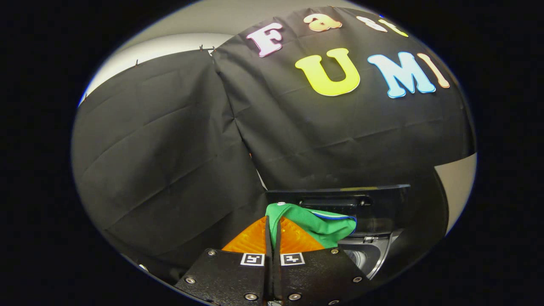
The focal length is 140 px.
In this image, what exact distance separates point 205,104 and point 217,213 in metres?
0.726

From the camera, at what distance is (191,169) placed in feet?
2.008

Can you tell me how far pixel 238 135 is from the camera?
790mm

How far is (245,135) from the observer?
79.9cm

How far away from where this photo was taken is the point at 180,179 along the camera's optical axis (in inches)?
22.19

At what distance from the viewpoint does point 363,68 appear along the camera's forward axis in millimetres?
462

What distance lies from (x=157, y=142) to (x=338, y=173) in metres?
0.992

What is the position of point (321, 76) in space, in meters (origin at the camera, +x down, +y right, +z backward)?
(-0.503, 0.245, -0.594)

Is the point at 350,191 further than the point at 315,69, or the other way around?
the point at 315,69

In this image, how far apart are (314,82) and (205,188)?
2.849 feet

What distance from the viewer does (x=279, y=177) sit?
85.3cm

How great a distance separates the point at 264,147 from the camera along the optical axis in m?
0.806

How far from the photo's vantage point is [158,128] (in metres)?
0.494

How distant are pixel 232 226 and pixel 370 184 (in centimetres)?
88.1

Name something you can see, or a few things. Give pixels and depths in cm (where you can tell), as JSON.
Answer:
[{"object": "black cloth wall", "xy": [170, 148], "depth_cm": 54.1}, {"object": "dark washing machine lid", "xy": [340, 195], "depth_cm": 26.4}, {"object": "washer", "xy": [365, 255]}, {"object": "green cloth", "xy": [327, 223]}]

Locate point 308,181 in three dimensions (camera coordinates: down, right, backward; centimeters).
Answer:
(16.0, 20.4, -83.3)

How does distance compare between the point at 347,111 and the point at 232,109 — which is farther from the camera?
the point at 232,109

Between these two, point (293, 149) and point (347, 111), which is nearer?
point (347, 111)
